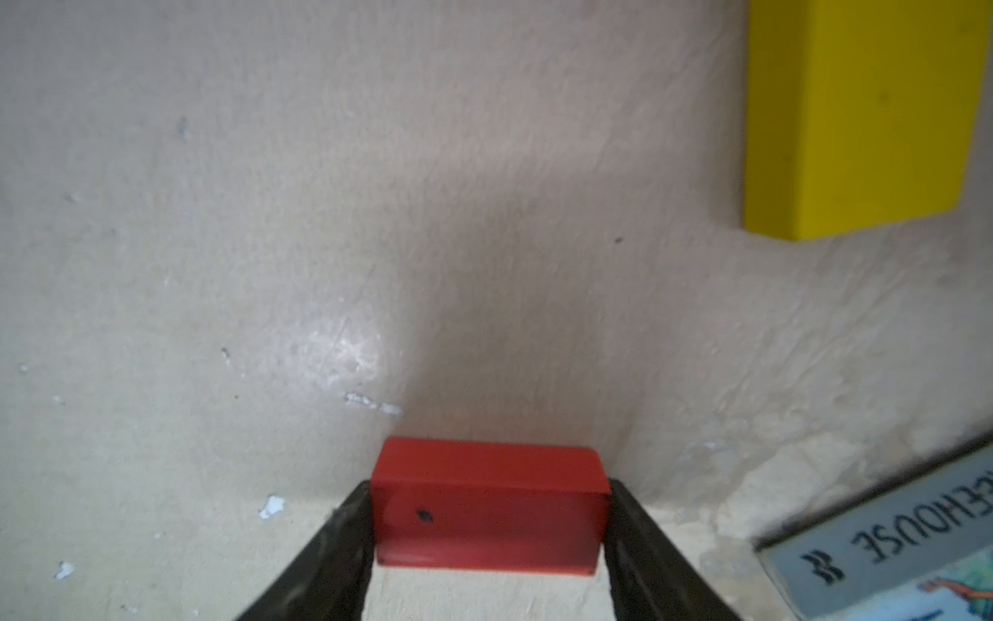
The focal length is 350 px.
Q1. To push the red block at (x=484, y=511) toward the yellow block at (x=860, y=107), which side of the red block at (x=484, y=511) does my hand go on, right or left, from the camera's view?
A1. Left.

Q2. A person stands opposite the camera, facing it. Is 'reach left from the yellow block at (x=860, y=107)' the right advice for getting the red block at (x=484, y=511)?
A2. No.

